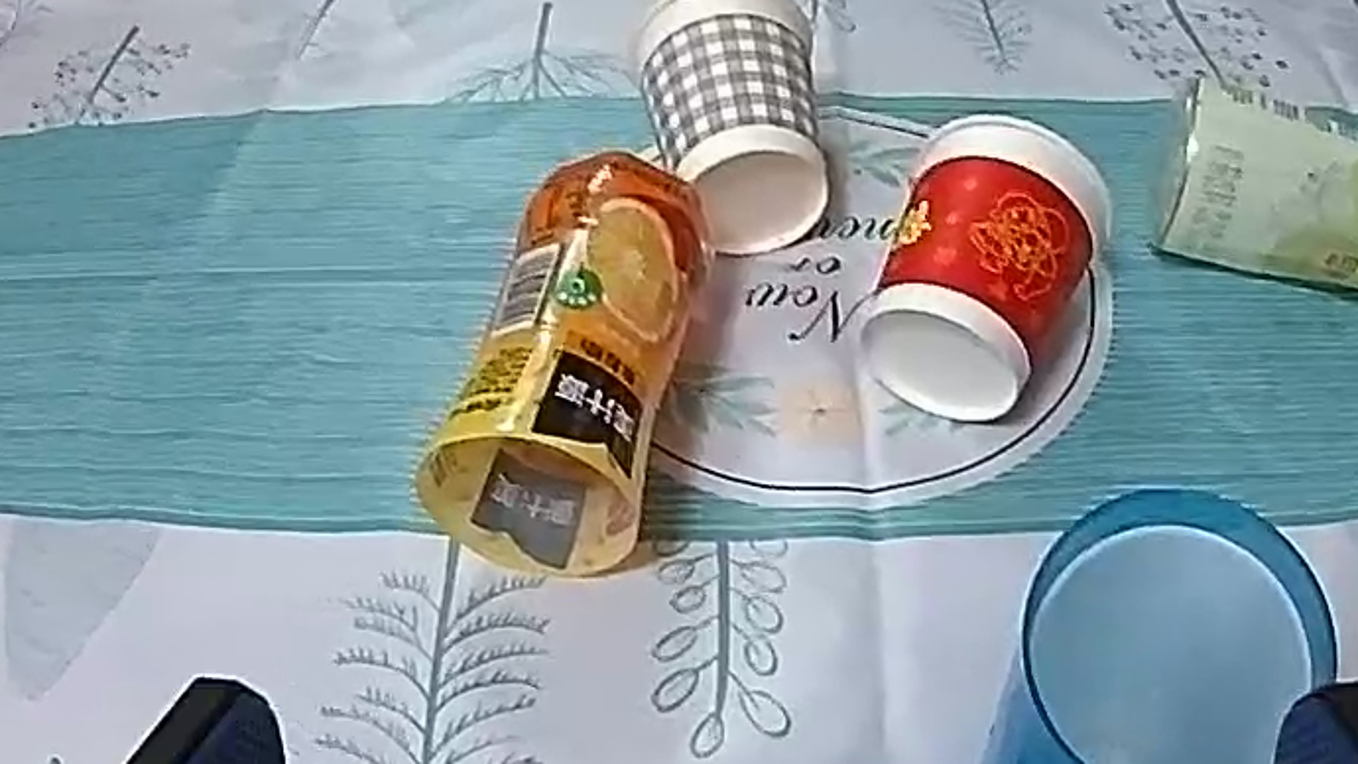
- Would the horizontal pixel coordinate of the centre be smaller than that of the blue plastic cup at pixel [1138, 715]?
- yes
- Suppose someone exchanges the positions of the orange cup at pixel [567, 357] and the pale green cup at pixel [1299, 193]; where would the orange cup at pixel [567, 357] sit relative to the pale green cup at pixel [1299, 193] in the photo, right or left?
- right
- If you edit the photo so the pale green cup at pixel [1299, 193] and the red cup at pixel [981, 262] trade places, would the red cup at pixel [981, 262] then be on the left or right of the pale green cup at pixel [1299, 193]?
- right
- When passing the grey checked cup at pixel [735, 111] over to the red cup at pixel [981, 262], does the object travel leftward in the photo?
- no
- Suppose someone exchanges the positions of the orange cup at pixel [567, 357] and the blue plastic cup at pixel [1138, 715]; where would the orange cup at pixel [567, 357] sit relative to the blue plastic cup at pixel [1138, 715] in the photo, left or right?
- right
